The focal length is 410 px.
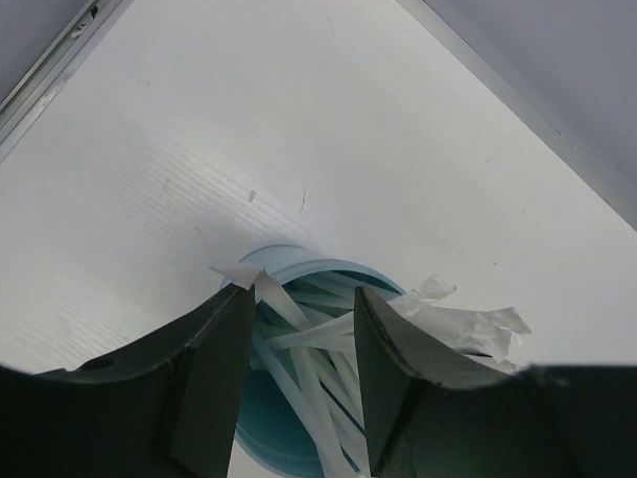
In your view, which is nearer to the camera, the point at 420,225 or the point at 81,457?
the point at 81,457

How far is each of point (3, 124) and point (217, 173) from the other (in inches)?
6.10

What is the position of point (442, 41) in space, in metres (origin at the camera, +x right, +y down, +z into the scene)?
(0.114, -0.182, 0.377)

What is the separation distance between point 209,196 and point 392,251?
0.163 metres

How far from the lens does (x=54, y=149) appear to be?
0.981 ft

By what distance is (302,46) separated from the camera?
34.3cm

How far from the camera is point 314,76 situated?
0.346 meters

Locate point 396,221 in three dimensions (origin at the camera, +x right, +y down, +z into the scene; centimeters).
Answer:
(6.9, -1.5, 36.6)

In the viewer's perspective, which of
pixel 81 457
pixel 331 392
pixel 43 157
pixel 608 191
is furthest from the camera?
pixel 608 191

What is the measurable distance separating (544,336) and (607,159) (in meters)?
0.189

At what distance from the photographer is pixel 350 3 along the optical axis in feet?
1.161

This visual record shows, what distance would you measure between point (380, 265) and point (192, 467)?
0.293 m

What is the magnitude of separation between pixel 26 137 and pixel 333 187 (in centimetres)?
23.4

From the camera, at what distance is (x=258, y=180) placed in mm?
336

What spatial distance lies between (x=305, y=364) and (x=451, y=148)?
0.864 feet

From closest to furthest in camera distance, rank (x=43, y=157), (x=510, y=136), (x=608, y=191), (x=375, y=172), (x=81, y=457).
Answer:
1. (x=81, y=457)
2. (x=43, y=157)
3. (x=375, y=172)
4. (x=510, y=136)
5. (x=608, y=191)

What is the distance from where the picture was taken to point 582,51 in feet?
1.080

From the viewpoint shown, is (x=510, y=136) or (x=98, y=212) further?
(x=510, y=136)

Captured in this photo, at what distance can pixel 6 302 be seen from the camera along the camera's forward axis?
0.962ft

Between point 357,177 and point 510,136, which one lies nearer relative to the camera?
point 357,177

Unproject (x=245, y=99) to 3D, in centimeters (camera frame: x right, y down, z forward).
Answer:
(-5.9, -11.3, 33.2)

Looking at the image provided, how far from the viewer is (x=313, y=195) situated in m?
0.348

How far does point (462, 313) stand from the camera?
6.60 inches
